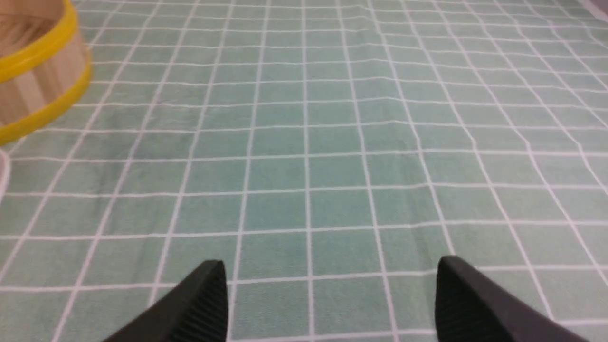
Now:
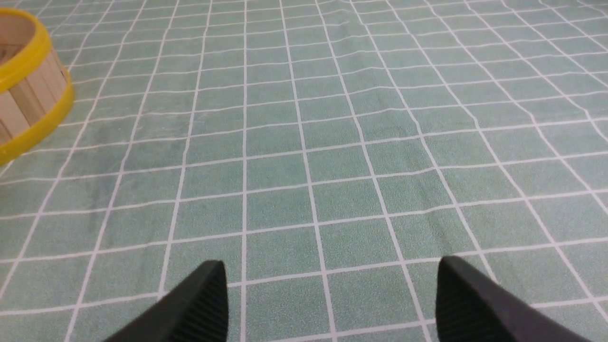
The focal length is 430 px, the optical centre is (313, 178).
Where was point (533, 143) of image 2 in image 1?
[525, 170]
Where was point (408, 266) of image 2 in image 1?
[389, 278]
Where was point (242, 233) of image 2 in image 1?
[238, 233]
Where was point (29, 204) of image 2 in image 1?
[38, 183]
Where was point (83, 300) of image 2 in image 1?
[82, 283]
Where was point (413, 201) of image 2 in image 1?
[403, 216]
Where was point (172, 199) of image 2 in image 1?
[175, 192]
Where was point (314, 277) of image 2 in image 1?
[301, 281]
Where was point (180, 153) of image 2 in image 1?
[188, 146]
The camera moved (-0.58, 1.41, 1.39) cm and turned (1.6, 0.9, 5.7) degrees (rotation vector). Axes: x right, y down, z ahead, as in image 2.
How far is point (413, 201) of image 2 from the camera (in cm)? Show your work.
In image 1: (403, 216)
Lens distortion: small
Without the rotation = (403, 216) rotated by (-1.6, -0.9, -5.7) degrees = (400, 219)
Parallax in y = 219 - 201 = 18 px
Pixels from centre = 219 - 178 = 41 px
Depth = (focal length · move down - pixels from centre · move ahead) / parallax = (430 · 1.41 - 41 · 1.39) / 18 = (606.3 - 56.99) / 18 = 549.31 / 18 = 30.5 cm
